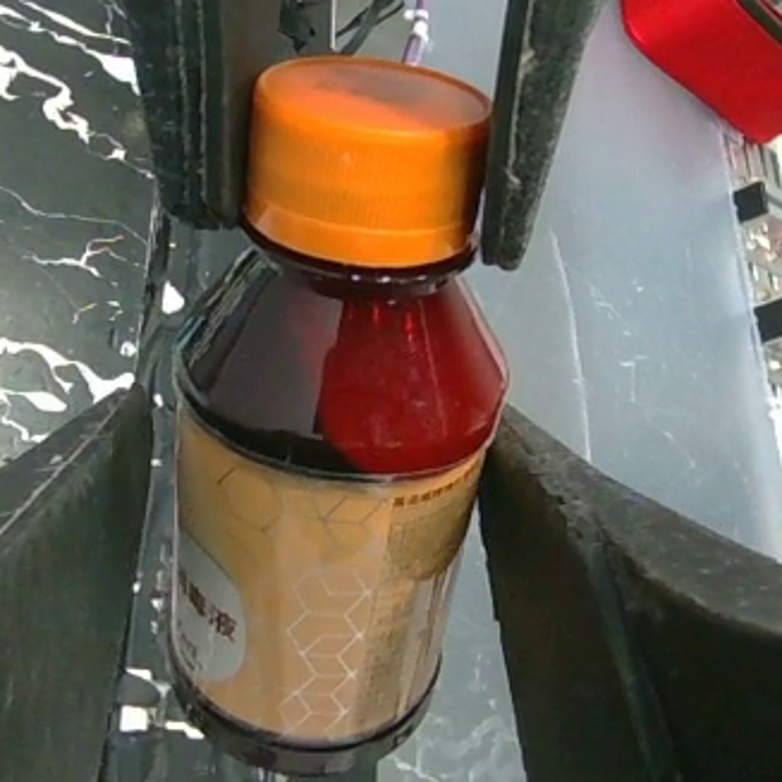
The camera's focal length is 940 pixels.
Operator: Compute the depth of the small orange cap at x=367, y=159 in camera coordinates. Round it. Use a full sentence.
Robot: Looking through the camera, the small orange cap at x=367, y=159 is about 4 in away.
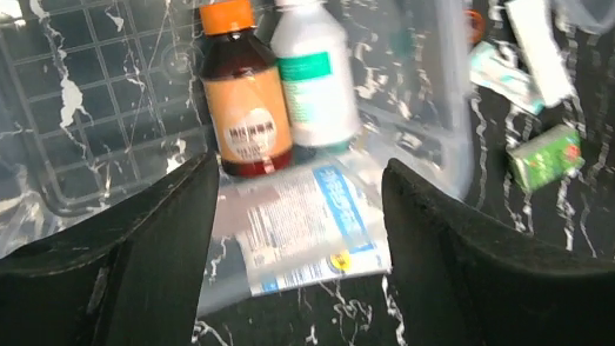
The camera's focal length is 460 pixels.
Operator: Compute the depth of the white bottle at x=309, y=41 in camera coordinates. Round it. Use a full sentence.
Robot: Looking through the camera, the white bottle at x=309, y=41 is about 10 in away.
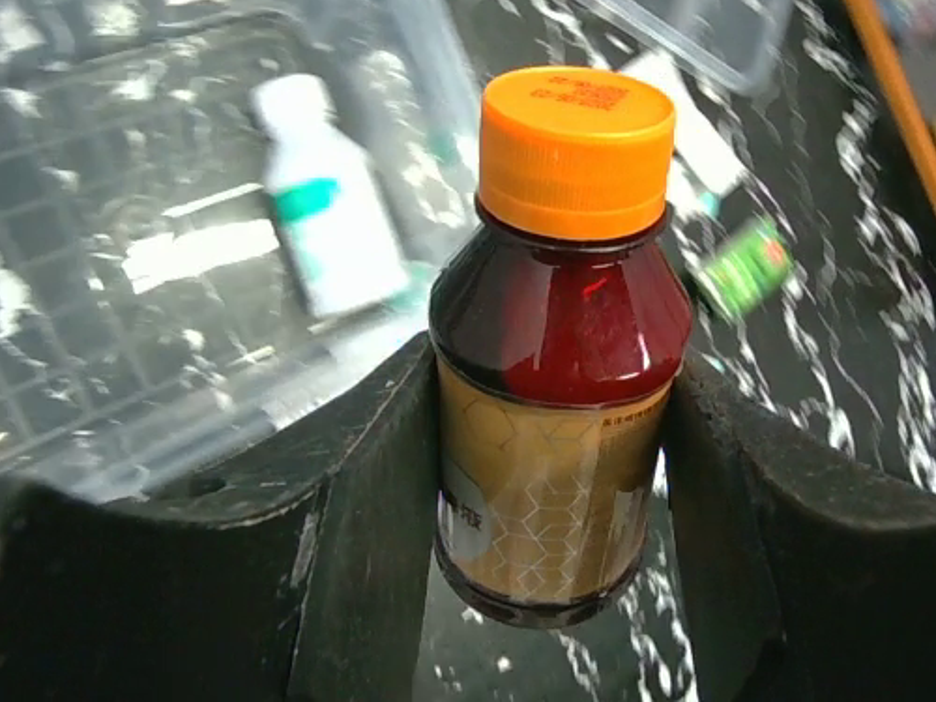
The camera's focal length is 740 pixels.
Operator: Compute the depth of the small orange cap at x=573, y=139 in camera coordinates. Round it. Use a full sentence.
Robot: Looking through the camera, the small orange cap at x=573, y=139 is about 4 in away.
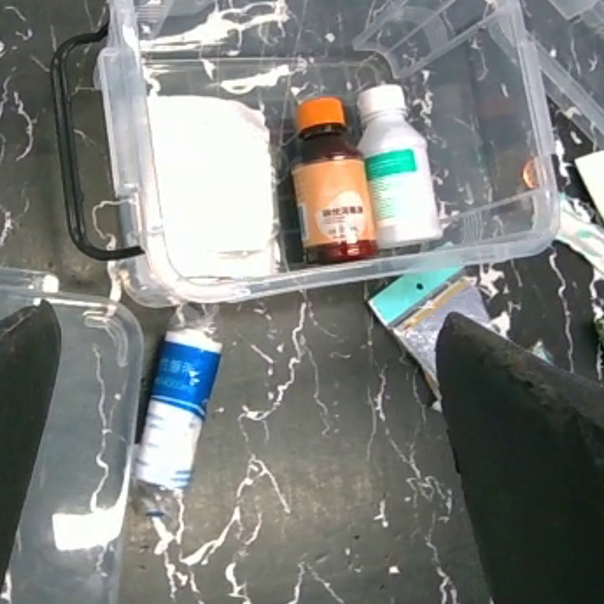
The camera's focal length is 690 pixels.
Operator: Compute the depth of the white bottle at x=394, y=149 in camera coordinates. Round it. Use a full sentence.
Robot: Looking through the camera, the white bottle at x=394, y=149 is about 16 in away.
